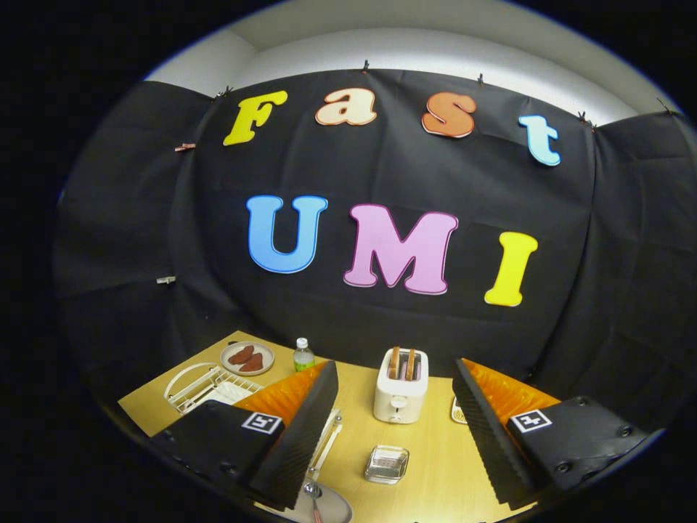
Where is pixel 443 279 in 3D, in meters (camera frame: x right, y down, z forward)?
(0.313, 0.067, 0.737)

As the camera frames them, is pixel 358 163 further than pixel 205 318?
No

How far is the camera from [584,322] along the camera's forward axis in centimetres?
57.6

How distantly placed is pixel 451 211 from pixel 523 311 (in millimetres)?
521

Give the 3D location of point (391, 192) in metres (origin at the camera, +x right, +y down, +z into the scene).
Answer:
(0.131, -0.259, 0.732)

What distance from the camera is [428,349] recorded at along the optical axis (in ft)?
2.56

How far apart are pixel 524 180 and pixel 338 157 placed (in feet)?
2.18

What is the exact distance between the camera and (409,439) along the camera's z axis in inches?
15.98

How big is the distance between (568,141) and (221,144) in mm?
1511

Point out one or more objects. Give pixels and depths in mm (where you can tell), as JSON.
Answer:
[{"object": "white toaster", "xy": [401, 386], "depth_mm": 454}, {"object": "small glass dish", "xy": [387, 464]}, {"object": "white wire dish rack", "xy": [201, 385]}, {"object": "desk", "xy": [430, 465]}, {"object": "grey plate", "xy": [327, 506]}, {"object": "small bottle", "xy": [303, 355], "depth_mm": 575}]

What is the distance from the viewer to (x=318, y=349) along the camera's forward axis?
870mm

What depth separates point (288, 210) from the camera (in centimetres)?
81.4

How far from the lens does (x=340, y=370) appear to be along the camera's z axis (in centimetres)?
72.6

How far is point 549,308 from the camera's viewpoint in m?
0.67

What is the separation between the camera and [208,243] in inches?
36.44

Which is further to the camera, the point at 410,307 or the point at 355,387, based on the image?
the point at 410,307

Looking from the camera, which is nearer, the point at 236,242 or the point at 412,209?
the point at 412,209

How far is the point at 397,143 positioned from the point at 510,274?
657 mm
